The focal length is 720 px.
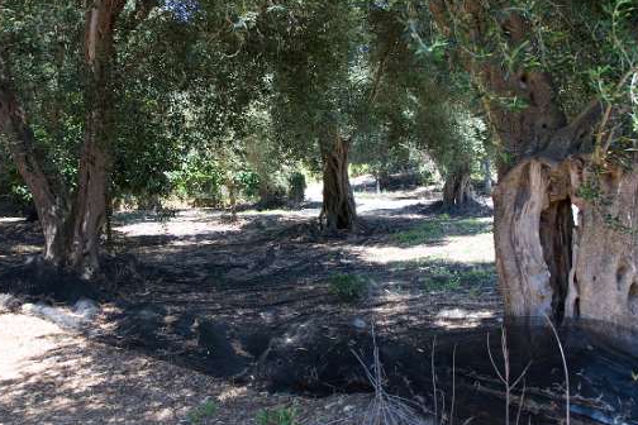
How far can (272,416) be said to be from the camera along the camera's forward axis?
16.4ft

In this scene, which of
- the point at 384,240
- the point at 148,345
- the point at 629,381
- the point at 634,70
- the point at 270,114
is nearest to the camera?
the point at 634,70

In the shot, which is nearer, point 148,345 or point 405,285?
point 148,345

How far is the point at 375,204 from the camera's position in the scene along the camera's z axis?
104ft

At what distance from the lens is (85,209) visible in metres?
10.0

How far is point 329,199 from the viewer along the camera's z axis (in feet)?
60.5

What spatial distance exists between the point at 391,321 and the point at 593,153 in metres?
3.15

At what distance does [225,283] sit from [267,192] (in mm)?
18891

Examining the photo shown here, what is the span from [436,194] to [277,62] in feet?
83.6

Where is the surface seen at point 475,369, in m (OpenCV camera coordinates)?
(0.97, 0.98, 4.65)

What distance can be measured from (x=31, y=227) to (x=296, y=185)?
12427 mm

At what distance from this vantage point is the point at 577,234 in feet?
17.1

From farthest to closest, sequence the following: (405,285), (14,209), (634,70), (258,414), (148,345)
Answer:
(14,209) > (405,285) > (148,345) > (258,414) > (634,70)

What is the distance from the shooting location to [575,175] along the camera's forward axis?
189 inches

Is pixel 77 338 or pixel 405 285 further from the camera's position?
pixel 405 285

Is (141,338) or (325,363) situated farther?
(141,338)

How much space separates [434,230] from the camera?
18340 millimetres

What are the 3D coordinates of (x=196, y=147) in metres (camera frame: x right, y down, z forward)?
(-1.91, -1.02, 11.07)

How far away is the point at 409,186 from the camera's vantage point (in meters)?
38.8

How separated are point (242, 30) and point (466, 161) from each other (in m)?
13.2

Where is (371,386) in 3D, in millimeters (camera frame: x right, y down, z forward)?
(346, 1166, 4956)

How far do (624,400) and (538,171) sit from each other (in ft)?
5.34

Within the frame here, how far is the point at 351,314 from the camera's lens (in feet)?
25.9
